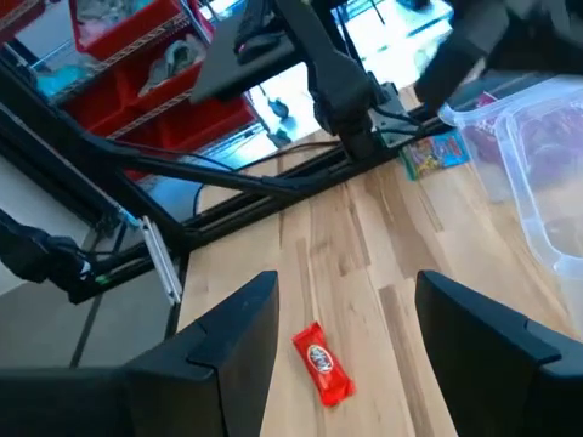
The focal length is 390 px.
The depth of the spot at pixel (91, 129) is 8 ft.
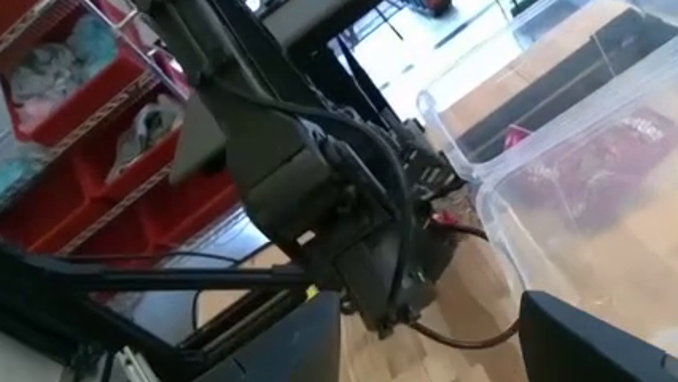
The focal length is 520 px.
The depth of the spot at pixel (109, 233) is 8 ft.
